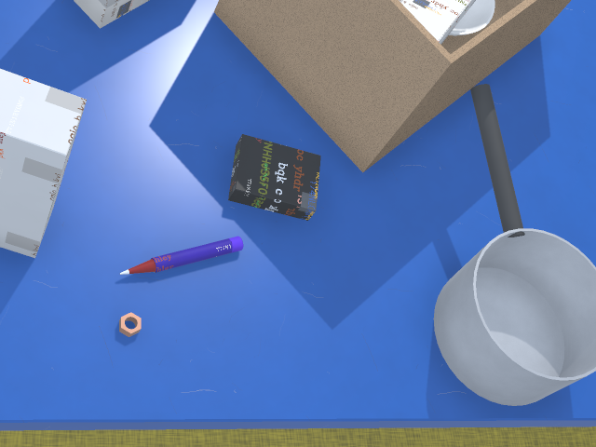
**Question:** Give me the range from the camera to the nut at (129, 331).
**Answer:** 99.0 centimetres

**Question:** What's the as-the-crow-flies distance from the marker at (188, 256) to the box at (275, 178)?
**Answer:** 13.5 centimetres

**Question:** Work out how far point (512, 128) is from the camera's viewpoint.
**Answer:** 129.6 centimetres

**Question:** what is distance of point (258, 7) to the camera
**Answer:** 115.5 centimetres

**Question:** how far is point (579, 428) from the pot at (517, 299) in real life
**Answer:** 95.6 centimetres

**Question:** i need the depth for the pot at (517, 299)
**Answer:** 117.4 centimetres

